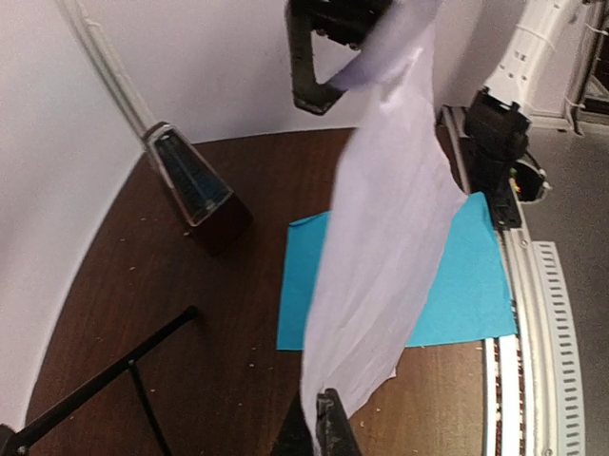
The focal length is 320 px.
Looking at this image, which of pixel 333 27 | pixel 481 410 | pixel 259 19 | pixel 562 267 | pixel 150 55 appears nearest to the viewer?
pixel 333 27

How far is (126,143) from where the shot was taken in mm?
685

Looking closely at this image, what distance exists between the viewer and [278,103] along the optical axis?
64.1cm

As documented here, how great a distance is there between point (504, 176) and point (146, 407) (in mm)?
545

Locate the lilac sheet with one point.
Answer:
[390, 218]

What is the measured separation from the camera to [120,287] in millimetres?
481

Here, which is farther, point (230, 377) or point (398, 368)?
point (230, 377)

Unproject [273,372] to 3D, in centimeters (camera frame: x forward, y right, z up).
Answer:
(35.8, -4.7, -16.1)

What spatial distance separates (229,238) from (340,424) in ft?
1.418

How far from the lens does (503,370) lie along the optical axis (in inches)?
11.85

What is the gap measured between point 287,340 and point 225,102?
53.8 cm

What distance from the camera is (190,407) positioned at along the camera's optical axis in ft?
1.136

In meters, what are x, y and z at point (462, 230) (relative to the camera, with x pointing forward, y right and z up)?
(0.414, 0.209, 0.010)

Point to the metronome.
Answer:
(195,185)

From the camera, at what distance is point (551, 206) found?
40.3cm

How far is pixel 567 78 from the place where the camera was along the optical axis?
1.474 ft

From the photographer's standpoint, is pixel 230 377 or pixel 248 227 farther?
pixel 248 227

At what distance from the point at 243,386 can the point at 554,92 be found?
765 mm

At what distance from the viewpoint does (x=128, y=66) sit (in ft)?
1.919
